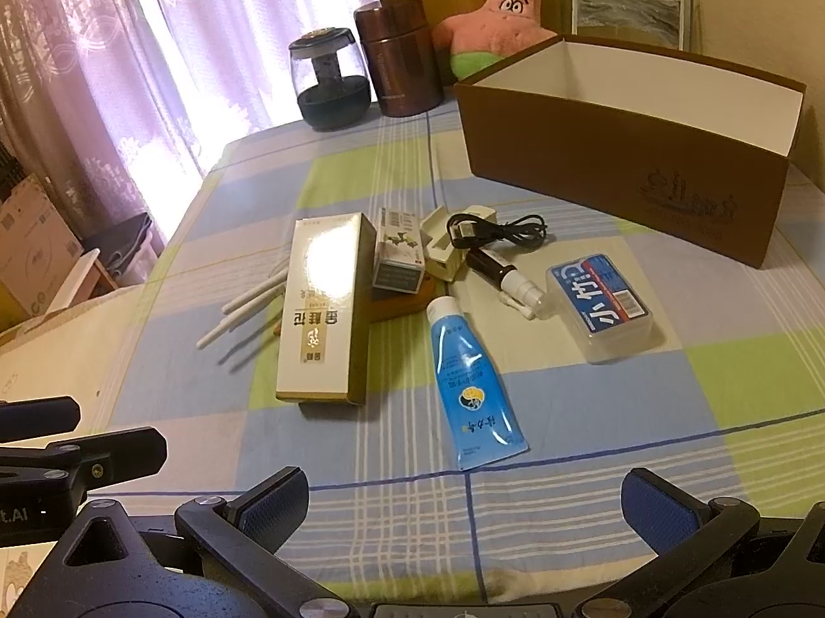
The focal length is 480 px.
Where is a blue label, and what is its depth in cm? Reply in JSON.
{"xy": [603, 299], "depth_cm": 33.9}
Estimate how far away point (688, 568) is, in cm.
6.5
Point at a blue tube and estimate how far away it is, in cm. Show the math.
Location: (485, 433)
Opposite edges: (439, 389), (494, 370)
Apparent size = √((494 − 439)² + (389 − 370)²) = 58 px
Actual size ≈ 4.1 cm
Distance from the camera = focal length × actual size ÷ apparent size = 480 × 4.1 ÷ 58 = 33.9 cm
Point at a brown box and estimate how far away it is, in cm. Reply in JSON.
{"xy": [675, 142], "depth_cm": 34.3}
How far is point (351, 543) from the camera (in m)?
0.284
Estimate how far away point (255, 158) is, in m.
0.690
